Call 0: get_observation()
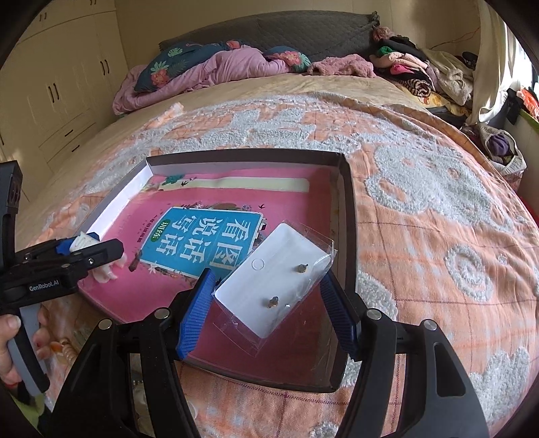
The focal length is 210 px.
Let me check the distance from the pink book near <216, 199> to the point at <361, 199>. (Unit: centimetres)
About 16.7 cm
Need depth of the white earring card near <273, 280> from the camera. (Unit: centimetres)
About 10.8 cm
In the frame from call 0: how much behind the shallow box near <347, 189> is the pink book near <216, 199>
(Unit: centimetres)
About 5.7 cm
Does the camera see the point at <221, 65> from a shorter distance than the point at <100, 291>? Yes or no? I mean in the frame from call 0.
No
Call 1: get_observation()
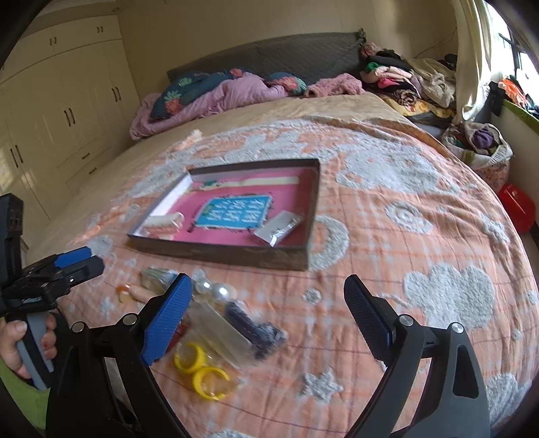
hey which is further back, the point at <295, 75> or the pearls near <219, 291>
The point at <295, 75>
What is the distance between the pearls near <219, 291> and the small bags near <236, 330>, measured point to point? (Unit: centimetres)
About 5.0 cm
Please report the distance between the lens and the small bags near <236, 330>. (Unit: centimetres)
About 17.3 cm
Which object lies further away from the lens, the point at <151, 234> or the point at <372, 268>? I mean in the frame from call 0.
The point at <151, 234>
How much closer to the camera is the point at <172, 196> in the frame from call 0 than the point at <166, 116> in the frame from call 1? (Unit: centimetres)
106.4 cm
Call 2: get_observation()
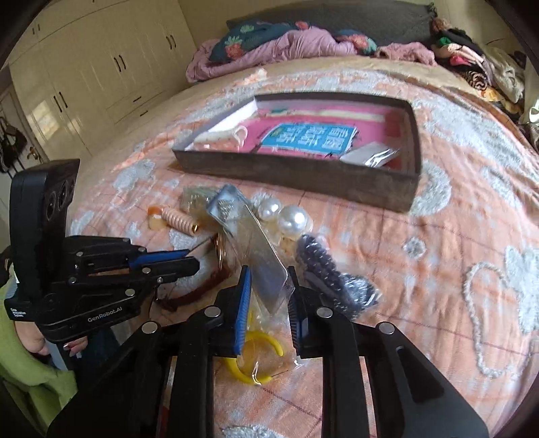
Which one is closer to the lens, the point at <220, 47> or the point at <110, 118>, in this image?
The point at <220, 47>
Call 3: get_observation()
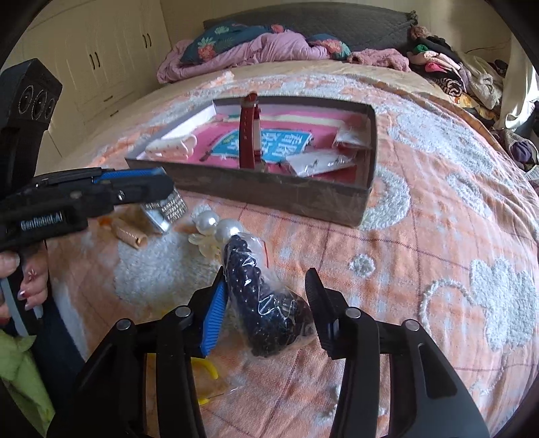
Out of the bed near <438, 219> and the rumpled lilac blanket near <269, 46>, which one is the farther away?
The rumpled lilac blanket
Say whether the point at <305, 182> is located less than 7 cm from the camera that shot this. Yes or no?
No
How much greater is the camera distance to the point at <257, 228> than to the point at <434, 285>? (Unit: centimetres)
About 6.4 cm
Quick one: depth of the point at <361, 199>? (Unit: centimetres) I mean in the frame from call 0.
About 21.3 cm
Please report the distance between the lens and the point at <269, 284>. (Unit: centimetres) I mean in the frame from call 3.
About 9.7 cm
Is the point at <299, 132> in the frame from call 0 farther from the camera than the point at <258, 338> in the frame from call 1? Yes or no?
Yes
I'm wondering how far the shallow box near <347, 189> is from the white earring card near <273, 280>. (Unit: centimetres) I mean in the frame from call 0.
About 12.1 cm
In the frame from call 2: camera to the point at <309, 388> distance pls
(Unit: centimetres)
About 9.4 cm
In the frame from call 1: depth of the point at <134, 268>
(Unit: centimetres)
About 28.6 cm
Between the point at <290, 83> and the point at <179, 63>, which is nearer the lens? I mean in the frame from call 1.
The point at <290, 83>
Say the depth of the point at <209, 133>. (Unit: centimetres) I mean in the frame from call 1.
About 89.4 cm
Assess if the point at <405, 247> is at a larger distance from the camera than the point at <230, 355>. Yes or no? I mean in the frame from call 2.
Yes
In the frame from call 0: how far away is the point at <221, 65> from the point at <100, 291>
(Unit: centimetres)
About 139.6 cm
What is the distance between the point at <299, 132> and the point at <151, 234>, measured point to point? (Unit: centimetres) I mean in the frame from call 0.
About 30.0 cm
